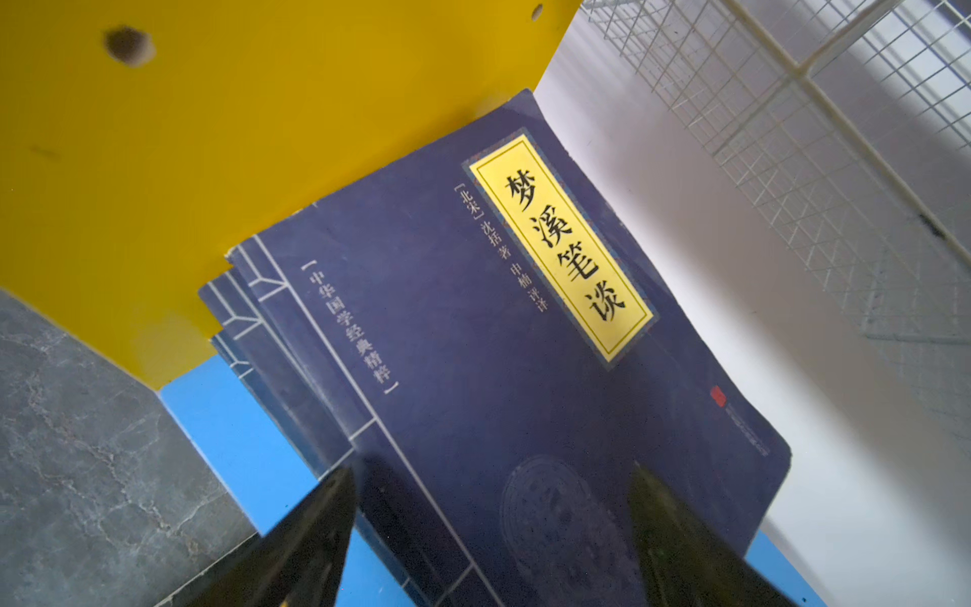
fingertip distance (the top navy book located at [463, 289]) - 2.4 in
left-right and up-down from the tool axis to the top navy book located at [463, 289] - left by 0.3 in, up by 1.3 in
